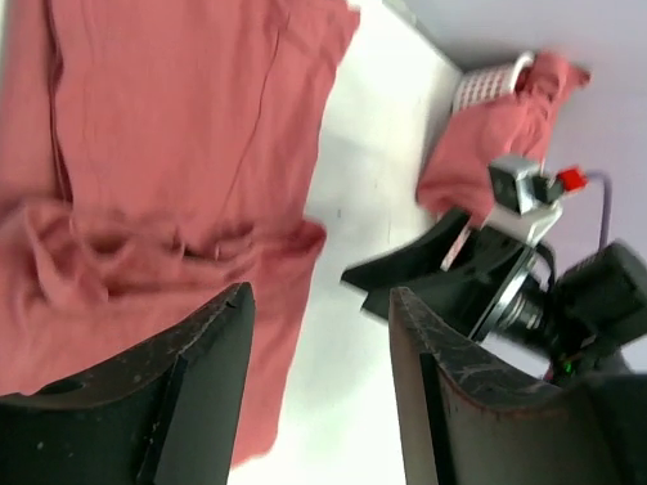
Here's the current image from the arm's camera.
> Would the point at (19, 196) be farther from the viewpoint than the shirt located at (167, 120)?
no
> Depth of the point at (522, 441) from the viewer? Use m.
0.046
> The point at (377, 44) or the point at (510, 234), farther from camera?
point at (377, 44)
